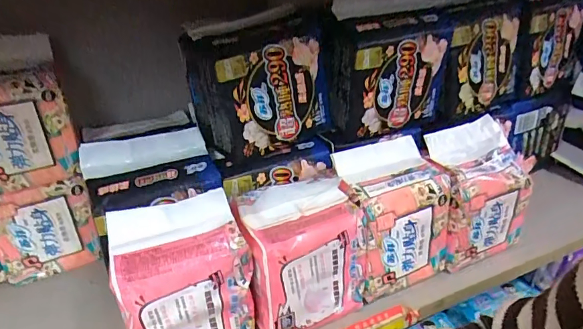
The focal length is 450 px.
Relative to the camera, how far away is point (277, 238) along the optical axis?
0.34 metres

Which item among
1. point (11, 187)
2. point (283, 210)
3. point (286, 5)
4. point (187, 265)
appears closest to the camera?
point (187, 265)

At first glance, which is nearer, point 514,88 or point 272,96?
point 272,96

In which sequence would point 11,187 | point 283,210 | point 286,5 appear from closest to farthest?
1. point 283,210
2. point 11,187
3. point 286,5

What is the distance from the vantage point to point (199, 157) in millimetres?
423

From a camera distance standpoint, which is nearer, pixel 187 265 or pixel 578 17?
pixel 187 265

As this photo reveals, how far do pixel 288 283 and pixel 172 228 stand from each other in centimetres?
9.8

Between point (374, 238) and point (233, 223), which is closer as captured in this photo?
point (233, 223)

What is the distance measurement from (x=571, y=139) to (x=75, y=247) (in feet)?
2.04

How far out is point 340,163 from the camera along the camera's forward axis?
39.9cm

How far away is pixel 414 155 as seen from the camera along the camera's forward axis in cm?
42.8

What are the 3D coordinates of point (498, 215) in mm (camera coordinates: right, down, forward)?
(198, 49, 428)

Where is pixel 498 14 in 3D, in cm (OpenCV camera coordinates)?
(21.9, -15.8, 47.2)

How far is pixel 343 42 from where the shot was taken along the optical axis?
41.9cm

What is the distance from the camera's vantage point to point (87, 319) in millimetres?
395

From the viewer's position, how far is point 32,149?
0.41 meters

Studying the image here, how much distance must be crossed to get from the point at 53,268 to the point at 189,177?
0.18 meters

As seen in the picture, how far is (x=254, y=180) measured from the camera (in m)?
0.42

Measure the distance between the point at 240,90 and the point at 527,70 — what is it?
34.2 cm

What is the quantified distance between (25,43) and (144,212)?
209mm

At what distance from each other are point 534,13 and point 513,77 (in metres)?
0.07

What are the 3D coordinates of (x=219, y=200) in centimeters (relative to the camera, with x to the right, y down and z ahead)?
(-5.6, 2.8, 34.5)

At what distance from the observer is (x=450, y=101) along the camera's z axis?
479mm
